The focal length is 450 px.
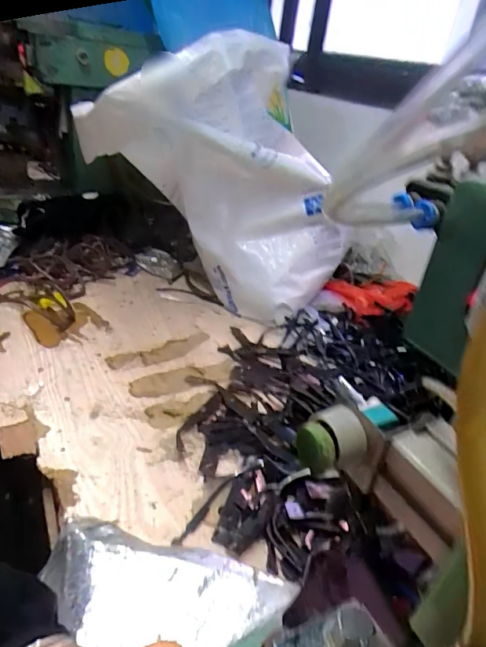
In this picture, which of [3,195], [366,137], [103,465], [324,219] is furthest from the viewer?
[366,137]

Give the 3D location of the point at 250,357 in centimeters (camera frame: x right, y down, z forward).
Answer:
(1.3, 5.9, 78.2)

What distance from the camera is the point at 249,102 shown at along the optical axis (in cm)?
74.5

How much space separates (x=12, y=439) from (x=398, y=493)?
1.746 ft

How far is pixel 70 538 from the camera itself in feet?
1.43

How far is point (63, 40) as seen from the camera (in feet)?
2.75

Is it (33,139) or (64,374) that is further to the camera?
(33,139)

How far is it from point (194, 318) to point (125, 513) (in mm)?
452

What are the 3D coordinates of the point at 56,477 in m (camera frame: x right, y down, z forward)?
(-0.216, 0.179, 0.525)

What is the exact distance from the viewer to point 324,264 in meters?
0.86

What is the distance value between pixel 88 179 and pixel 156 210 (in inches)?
11.05

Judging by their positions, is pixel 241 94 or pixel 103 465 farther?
pixel 241 94

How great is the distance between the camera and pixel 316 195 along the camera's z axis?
813 millimetres

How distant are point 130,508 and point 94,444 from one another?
10.8 centimetres

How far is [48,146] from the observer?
121.5 cm

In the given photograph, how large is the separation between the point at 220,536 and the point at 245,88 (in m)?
0.64

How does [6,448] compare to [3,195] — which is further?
[3,195]

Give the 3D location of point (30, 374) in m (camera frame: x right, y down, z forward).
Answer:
(-0.316, 0.075, 0.671)

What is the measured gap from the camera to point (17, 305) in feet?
2.59

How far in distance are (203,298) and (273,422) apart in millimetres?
392

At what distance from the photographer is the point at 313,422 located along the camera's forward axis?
0.19 meters

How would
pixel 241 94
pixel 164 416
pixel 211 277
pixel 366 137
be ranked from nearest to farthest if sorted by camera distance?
pixel 164 416, pixel 241 94, pixel 211 277, pixel 366 137

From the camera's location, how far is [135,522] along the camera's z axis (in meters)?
0.49
